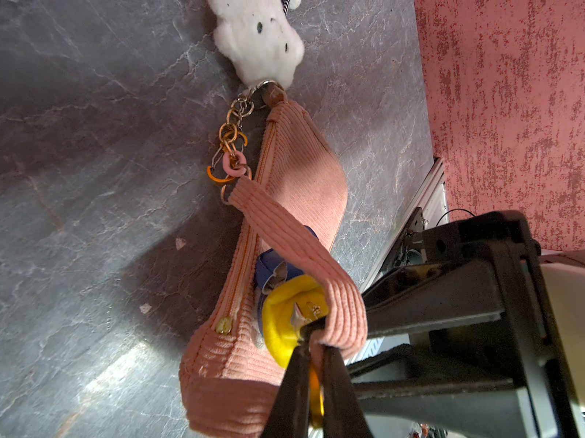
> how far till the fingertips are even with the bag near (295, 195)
176 millimeters
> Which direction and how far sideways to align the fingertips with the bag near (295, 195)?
21 millimeters left
